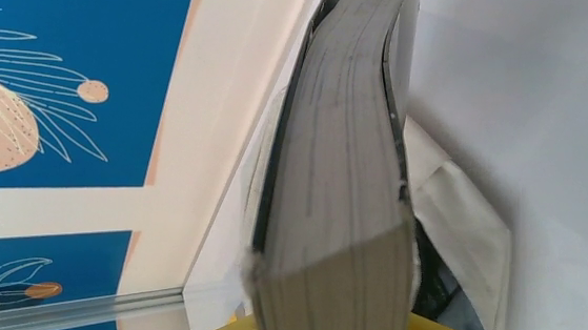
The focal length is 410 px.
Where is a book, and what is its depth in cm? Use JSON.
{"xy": [328, 276], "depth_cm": 4.6}
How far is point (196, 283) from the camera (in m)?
0.88
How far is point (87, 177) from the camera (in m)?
0.62
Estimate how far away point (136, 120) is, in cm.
58.3
